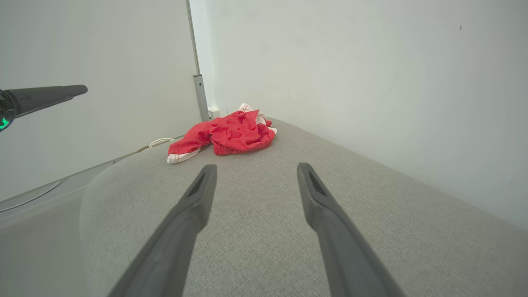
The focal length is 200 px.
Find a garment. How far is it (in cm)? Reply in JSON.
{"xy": [239, 133], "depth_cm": 42.5}
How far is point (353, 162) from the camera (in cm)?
38.0
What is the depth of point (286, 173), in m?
0.348
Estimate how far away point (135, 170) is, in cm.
40.0
